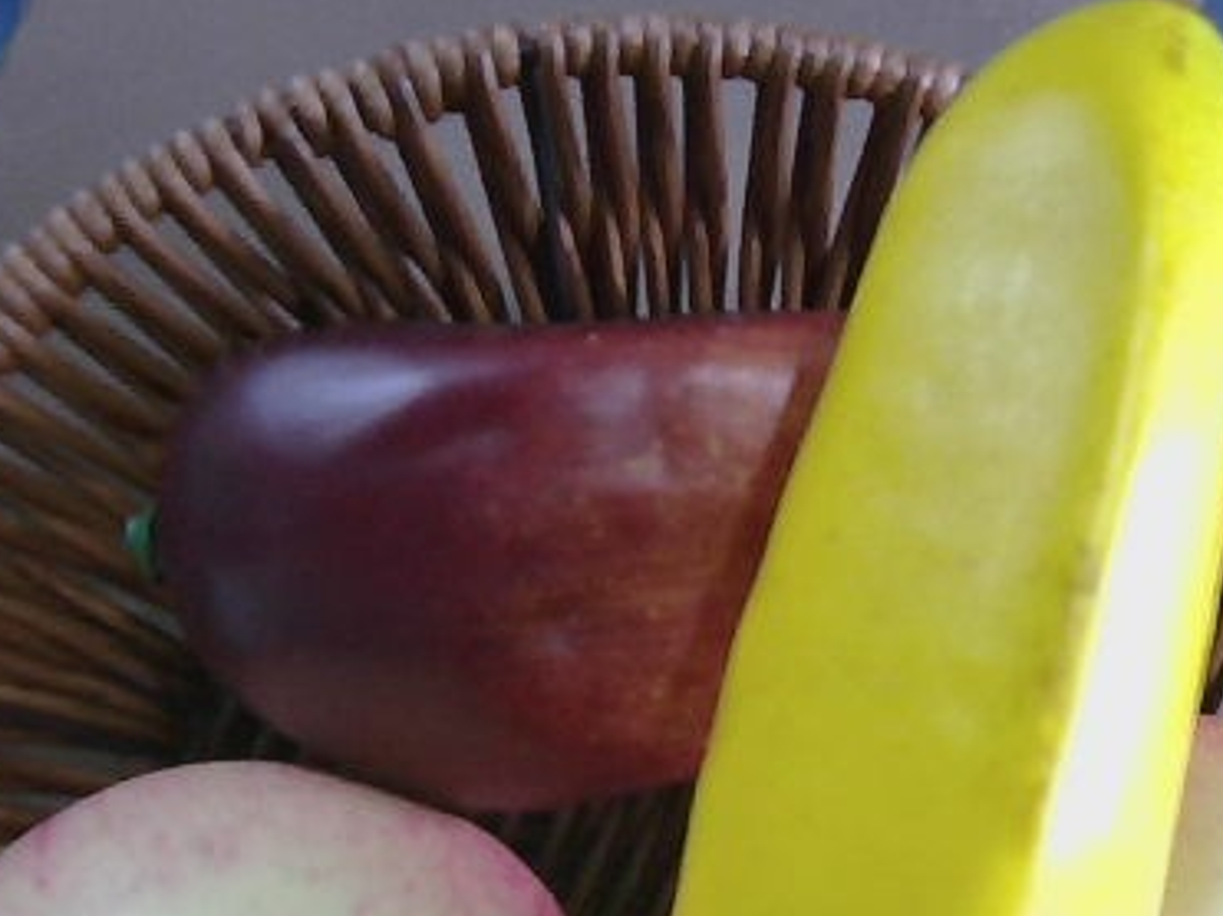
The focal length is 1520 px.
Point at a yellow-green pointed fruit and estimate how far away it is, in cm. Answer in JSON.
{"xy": [974, 637], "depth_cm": 11.4}
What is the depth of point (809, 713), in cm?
11.9
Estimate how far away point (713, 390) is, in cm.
16.2
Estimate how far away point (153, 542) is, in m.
0.18
